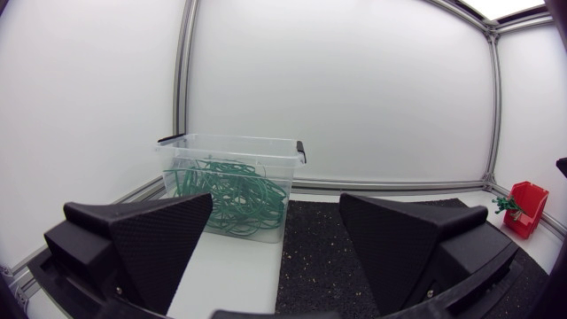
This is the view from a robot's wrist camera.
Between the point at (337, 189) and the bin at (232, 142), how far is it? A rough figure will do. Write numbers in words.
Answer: thirty-five centimetres
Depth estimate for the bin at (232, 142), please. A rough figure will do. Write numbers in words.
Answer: forty-nine centimetres
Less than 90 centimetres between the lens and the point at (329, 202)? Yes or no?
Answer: yes
